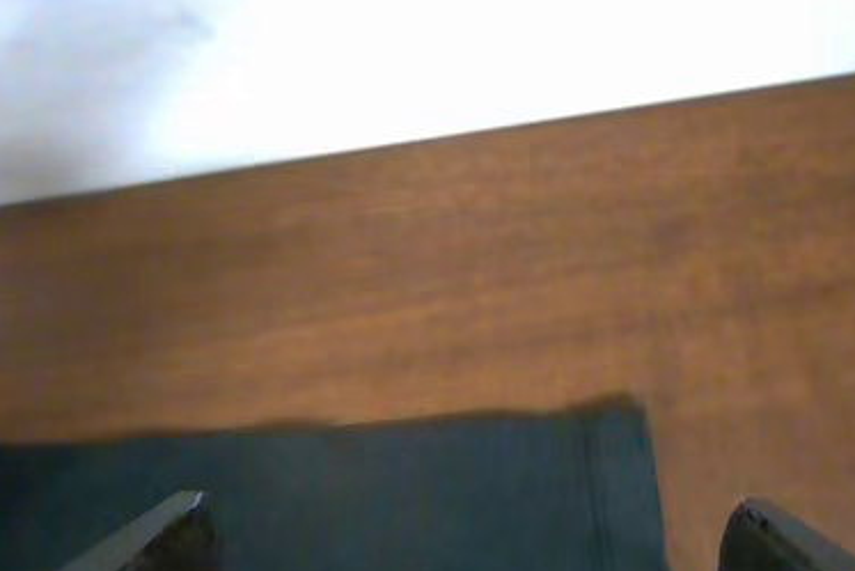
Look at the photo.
Compared with the fingertips, the cloth at column 445, row 542 sits off to the side by 1.0 cm to the left.
Relative to where the jaws point in the wrist view, the cloth at column 445, row 542 is 14.8 cm down.
The gripper's remaining advance to be level with the cloth at column 445, row 542 is 14.6 cm.
